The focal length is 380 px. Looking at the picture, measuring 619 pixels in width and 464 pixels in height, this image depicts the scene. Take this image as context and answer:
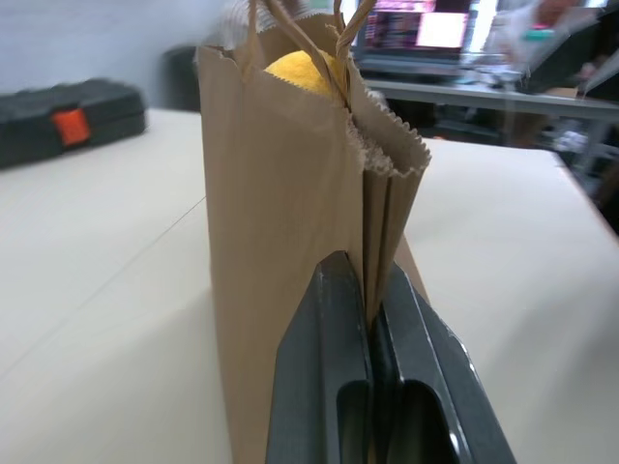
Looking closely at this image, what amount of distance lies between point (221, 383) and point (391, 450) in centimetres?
19.4

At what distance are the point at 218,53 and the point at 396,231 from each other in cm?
16.2

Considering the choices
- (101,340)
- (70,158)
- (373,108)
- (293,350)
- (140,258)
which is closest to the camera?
(293,350)

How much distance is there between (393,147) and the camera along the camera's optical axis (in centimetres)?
7.7

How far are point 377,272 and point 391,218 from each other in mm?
10

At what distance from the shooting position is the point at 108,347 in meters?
0.266

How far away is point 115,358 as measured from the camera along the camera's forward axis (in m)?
0.258

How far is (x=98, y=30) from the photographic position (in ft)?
2.651

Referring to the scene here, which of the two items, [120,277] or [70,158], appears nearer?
[120,277]

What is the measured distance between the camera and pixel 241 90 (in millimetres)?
156

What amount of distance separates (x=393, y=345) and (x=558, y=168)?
61.0cm

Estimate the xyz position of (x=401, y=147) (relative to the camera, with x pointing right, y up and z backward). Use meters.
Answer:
(0.018, 0.017, -0.074)

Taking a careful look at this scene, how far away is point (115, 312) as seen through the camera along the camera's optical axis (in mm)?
297

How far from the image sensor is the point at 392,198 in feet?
0.211

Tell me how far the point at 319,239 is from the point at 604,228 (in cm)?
43.2

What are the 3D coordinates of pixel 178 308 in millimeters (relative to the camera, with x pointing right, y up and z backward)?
(-102, -58, -299)

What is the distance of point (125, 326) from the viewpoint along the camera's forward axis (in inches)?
11.16

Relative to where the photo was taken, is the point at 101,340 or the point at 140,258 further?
the point at 140,258

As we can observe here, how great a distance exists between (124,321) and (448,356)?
0.282 metres

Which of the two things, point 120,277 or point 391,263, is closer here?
point 391,263

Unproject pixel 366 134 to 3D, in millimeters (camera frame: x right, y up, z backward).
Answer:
(13, 23, -87)

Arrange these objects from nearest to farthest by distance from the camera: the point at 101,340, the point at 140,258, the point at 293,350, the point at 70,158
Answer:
the point at 293,350
the point at 101,340
the point at 140,258
the point at 70,158

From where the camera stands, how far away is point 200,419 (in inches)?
8.65
